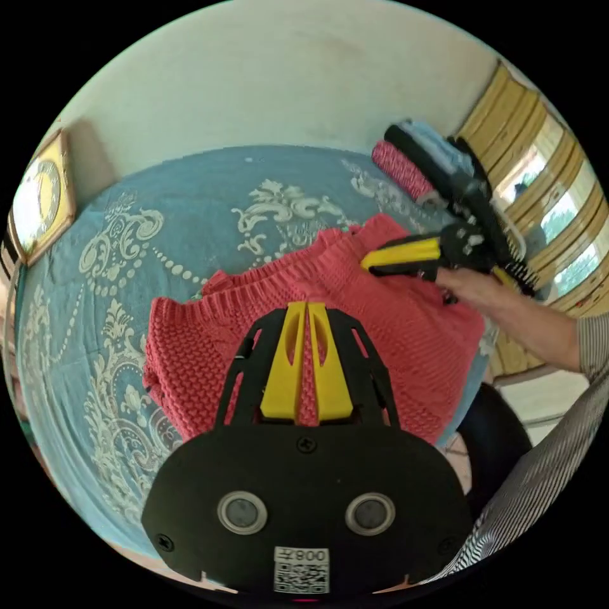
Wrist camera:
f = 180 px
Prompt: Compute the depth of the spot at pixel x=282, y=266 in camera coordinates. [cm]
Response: The depth is 28.7 cm.

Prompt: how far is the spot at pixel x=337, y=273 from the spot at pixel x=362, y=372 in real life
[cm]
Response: Close to 22.3 cm.

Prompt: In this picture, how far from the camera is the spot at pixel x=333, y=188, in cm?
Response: Depth: 44.6 cm.

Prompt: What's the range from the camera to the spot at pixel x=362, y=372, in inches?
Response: I'd say 3.0 in.

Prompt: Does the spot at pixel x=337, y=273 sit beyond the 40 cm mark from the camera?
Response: nope

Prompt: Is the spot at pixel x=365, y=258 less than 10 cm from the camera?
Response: nope

